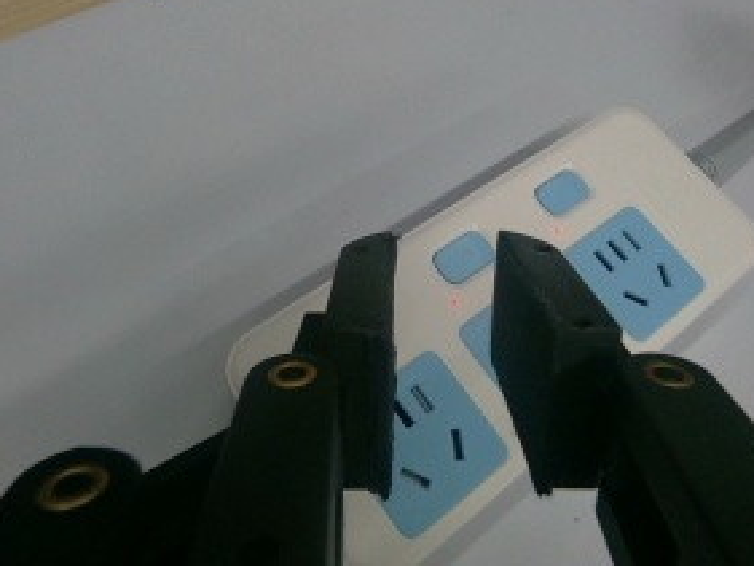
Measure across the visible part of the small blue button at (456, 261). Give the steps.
Actual size: about 1.8 cm
Edge pixels: (440, 273), (487, 241)
Size in pixels = sqrt((487 - 440)^2 + (273 - 241)^2) = 57 px
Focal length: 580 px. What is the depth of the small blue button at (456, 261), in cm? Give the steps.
Distance from the camera = focal length * actual size / size in pixels = 580 * 1.8 / 57 = 18.3 cm
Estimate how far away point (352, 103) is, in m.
0.23
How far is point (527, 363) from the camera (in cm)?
8.7
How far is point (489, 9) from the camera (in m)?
0.26
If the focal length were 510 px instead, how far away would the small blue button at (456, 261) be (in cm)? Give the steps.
Distance from the camera = focal length * actual size / size in pixels = 510 * 1.8 / 57 = 16.1 cm
